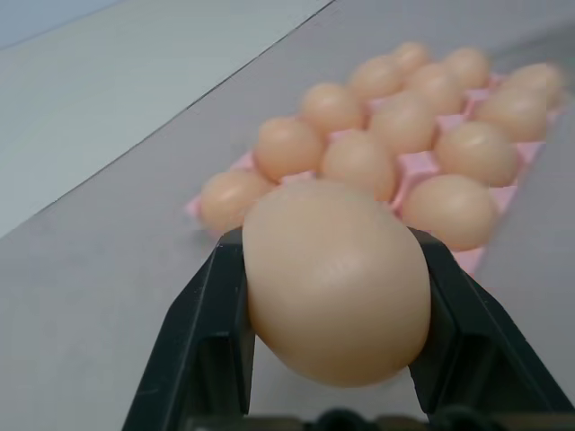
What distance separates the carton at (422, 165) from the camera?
It's roughly 185 millimeters from the lens.

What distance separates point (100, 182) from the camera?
It's roughly 257 millimeters from the lens.

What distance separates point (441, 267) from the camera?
It's roughly 74 millimeters from the lens.

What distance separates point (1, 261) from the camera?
It's roughly 211 millimeters from the lens.

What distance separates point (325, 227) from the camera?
It's roughly 71 millimeters from the lens.

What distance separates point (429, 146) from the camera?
It's roughly 200 millimeters from the lens.

